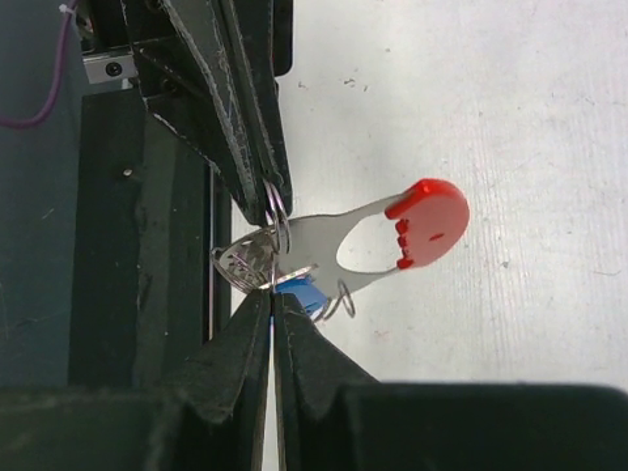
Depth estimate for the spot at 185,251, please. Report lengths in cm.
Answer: 46.1
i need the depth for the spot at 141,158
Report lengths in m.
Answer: 0.483
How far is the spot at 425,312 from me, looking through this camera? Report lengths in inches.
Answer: 16.1
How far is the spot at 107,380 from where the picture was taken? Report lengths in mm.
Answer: 452
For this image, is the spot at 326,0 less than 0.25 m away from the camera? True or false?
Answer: False.
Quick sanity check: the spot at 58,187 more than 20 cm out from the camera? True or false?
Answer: True.
